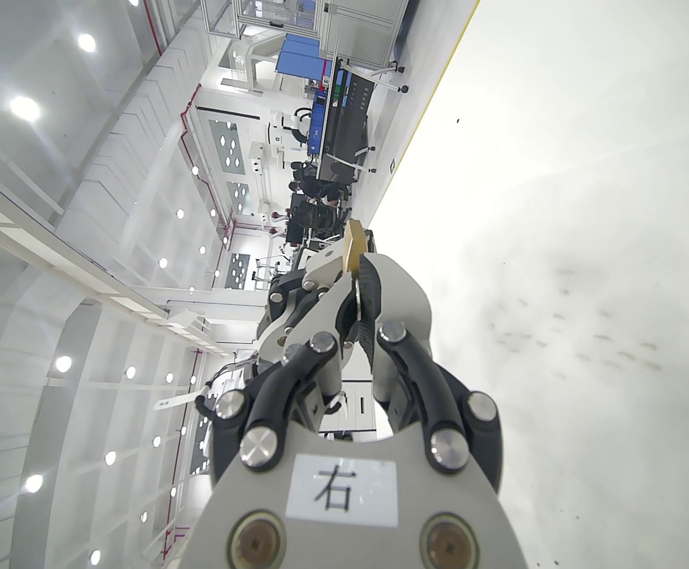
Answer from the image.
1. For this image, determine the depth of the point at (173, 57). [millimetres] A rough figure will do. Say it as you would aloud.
Three thousand four hundred ten millimetres.
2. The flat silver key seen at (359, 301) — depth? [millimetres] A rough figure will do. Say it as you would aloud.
One hundred nineteen millimetres.
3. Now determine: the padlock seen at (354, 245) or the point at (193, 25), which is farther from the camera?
The point at (193, 25).
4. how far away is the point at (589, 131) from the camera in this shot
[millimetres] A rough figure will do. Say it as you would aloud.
One hundred fifty millimetres.
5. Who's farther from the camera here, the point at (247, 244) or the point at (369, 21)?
The point at (247, 244).
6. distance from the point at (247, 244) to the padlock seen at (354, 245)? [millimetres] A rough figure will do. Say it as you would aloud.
Six thousand five hundred twenty-five millimetres.
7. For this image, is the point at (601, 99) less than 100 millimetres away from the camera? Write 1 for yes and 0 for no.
0
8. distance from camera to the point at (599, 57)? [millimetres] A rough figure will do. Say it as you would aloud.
One hundred forty millimetres.
